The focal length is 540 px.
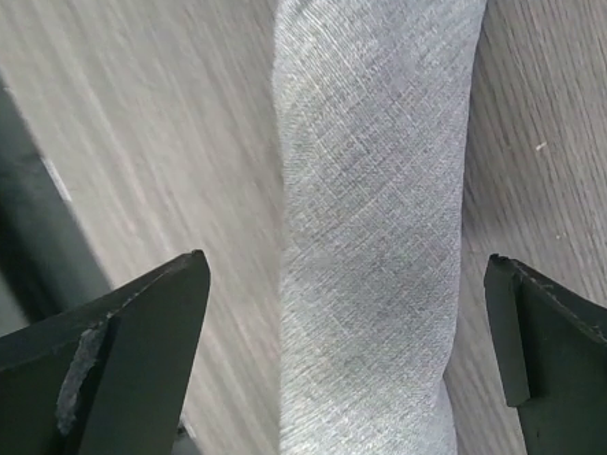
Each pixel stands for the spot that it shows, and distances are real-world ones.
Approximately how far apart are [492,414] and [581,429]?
136mm

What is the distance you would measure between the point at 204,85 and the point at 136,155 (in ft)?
0.124

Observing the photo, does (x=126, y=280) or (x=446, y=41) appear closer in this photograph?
(x=446, y=41)

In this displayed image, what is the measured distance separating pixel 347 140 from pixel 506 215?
74mm

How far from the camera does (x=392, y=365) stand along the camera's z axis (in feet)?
0.538

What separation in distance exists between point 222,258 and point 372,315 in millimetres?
74

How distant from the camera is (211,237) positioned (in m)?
0.211

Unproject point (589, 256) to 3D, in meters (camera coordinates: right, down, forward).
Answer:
(0.106, 0.011, 0.189)

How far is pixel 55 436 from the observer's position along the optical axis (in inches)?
3.20

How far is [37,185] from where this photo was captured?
0.761 feet

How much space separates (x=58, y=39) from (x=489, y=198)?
165mm

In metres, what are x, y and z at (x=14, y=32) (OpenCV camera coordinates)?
(-0.103, -0.070, 0.199)

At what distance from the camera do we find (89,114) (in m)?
0.203

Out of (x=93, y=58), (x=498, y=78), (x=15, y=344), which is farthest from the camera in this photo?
(x=93, y=58)

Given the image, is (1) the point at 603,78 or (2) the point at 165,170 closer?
(1) the point at 603,78

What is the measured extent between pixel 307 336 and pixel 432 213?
0.054m

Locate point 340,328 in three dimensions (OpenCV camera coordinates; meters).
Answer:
(0.011, 0.030, 0.163)

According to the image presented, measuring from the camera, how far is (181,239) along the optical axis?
213 millimetres

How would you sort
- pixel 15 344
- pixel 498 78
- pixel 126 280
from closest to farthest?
pixel 15 344, pixel 498 78, pixel 126 280

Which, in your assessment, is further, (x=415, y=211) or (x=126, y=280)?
(x=126, y=280)

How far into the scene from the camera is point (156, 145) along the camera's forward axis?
0.666 ft

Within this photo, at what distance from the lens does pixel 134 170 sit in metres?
0.207

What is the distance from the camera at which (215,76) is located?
0.191m
